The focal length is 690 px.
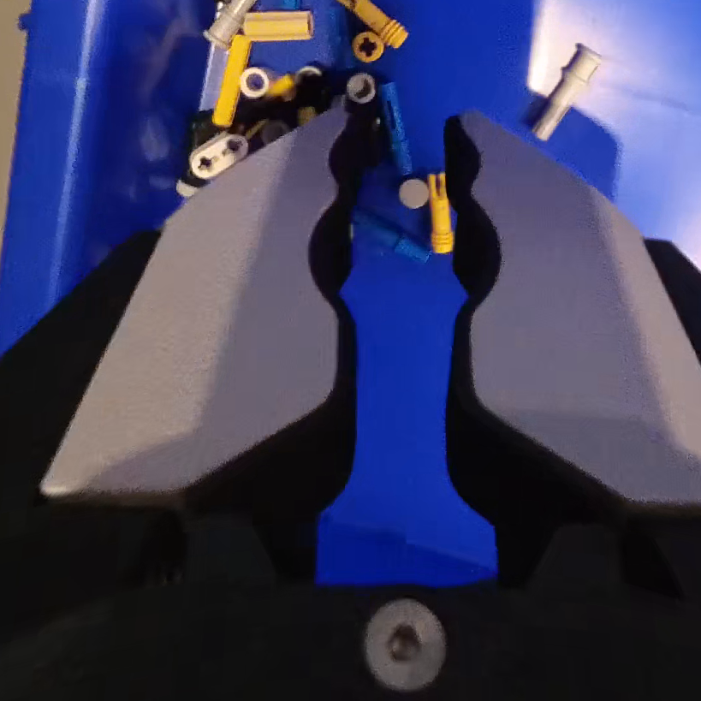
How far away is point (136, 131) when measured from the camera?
0.151m

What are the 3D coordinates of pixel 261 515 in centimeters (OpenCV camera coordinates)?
(-0.8, 1.5, 7.7)

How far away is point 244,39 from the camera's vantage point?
158 millimetres

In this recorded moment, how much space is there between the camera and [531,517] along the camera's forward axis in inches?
3.02

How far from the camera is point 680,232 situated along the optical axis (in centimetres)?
16.7

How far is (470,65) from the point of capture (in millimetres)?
157

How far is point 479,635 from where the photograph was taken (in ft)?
0.188

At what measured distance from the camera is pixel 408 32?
15.6 cm

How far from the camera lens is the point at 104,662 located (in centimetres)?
5.8

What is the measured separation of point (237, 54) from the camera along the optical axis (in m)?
0.159
